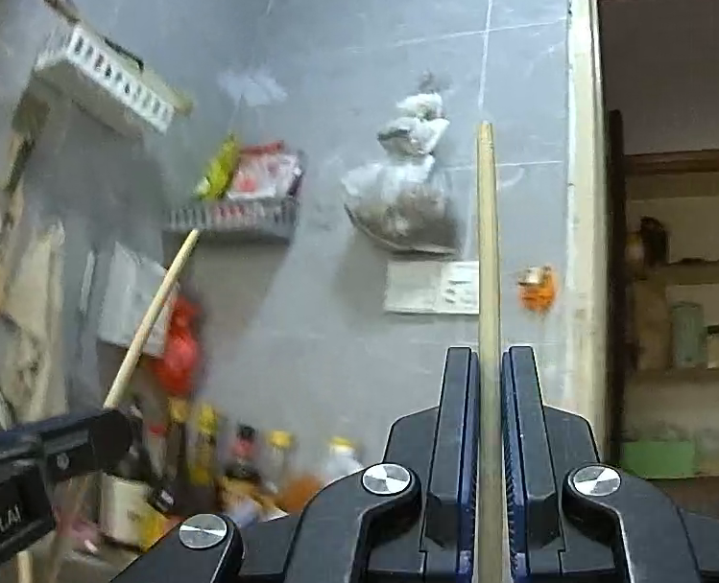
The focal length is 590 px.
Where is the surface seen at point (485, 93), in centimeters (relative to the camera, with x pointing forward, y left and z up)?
(99.8, -22.0, 35.4)

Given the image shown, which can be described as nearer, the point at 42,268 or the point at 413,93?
the point at 42,268

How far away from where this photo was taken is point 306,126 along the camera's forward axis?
46.11 inches

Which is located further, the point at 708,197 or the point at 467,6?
the point at 708,197

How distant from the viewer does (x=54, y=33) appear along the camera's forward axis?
2.743 ft

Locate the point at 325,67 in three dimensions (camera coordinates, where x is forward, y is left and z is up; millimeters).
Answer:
(1198, 83, 471)

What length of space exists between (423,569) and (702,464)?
204.3cm

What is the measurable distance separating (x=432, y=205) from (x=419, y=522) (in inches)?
33.02

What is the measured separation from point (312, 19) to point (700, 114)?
1.574m

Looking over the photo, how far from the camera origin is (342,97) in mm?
1150

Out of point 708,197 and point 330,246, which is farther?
point 708,197

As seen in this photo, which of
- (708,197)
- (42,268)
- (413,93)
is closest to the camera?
(42,268)

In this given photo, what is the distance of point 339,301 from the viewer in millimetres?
1020

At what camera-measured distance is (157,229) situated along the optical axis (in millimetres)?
1121

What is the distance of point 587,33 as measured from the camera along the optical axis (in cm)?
94.0

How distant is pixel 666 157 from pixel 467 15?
4.289 feet

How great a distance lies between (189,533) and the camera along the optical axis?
7.5cm

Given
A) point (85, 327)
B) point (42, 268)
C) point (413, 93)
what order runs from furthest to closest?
1. point (413, 93)
2. point (85, 327)
3. point (42, 268)

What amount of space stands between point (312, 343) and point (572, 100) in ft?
2.015

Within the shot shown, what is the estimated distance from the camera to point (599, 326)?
0.846 m

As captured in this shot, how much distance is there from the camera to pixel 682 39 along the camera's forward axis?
5.326ft

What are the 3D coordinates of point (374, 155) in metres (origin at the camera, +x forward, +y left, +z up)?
(1.071, -0.026, 0.249)

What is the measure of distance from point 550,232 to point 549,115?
0.702 ft
